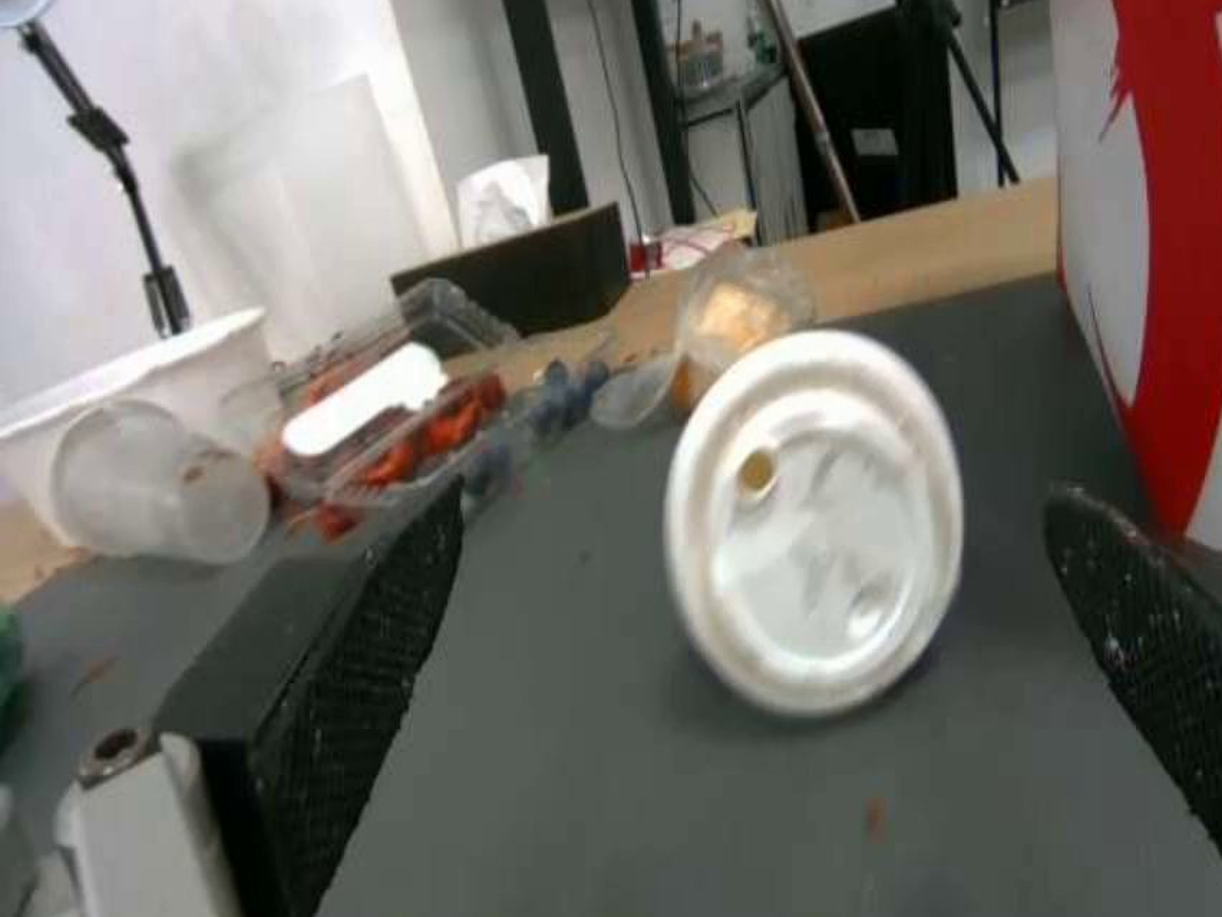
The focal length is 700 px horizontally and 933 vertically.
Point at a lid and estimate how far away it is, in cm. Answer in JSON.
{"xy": [815, 481], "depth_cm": 20.6}
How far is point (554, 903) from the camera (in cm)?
20.0
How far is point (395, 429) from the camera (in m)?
0.488
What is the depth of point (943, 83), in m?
1.970
